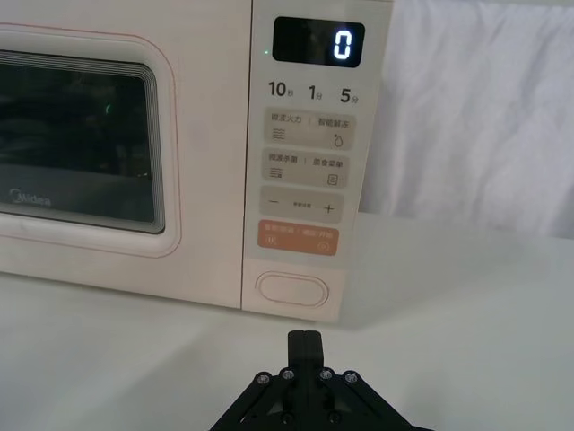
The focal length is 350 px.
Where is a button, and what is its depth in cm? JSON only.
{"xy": [296, 289], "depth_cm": 27.9}
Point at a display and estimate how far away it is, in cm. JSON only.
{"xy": [301, 39], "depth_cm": 20.6}
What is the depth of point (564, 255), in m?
0.467
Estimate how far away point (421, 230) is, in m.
0.497
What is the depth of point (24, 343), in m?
0.260
